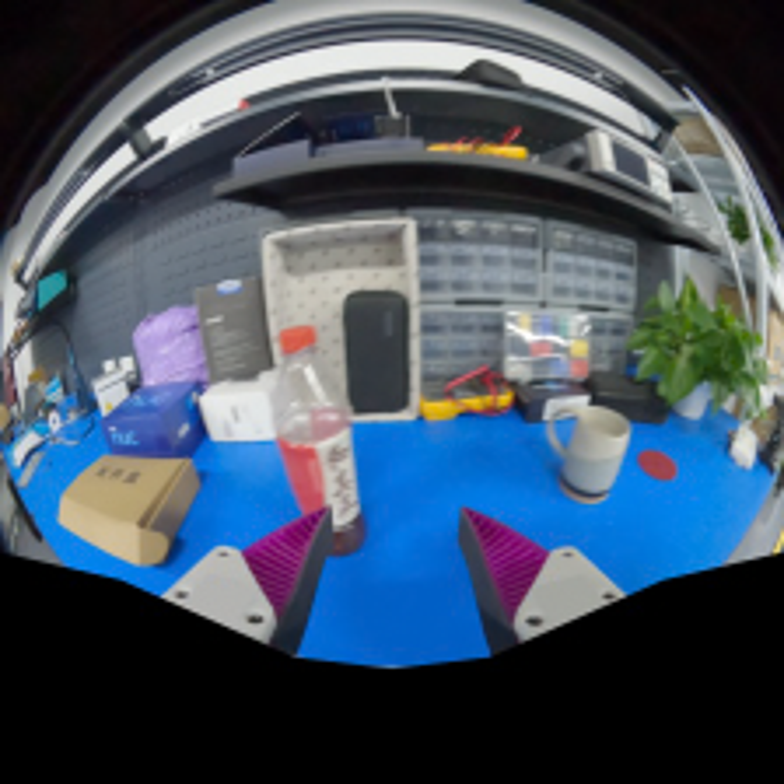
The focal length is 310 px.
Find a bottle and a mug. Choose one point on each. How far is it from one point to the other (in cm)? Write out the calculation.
Bottle: pixel (313, 418), depth ≈ 22.3 cm
Mug: pixel (593, 453), depth ≈ 29.1 cm
Difference across the image ≈ 29.4 cm
Depth difference = 29.1 - 22.3 = 6.8 cm
Distance = sqrt(difference across the image^2 + depth difference^2) = sqrt(29.4^2 + 6.8^2) = 30.2 cm
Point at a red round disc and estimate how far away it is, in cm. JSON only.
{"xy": [649, 460], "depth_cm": 35.8}
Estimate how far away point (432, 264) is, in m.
0.527
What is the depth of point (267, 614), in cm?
6.0
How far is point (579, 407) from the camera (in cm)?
33.4
